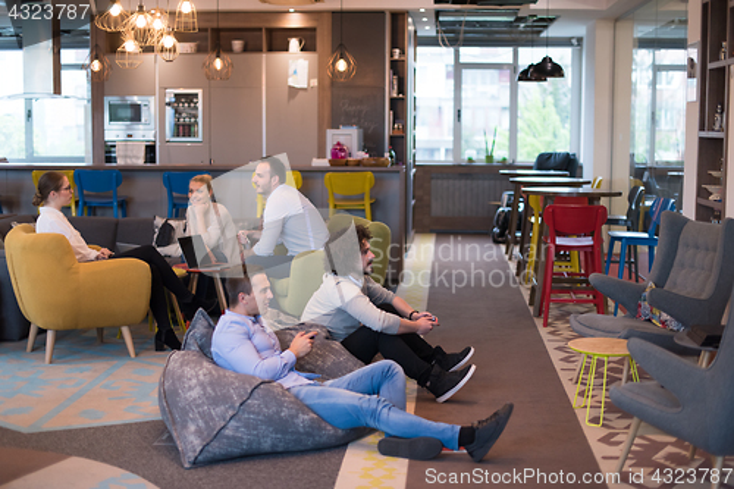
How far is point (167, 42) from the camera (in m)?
6.781
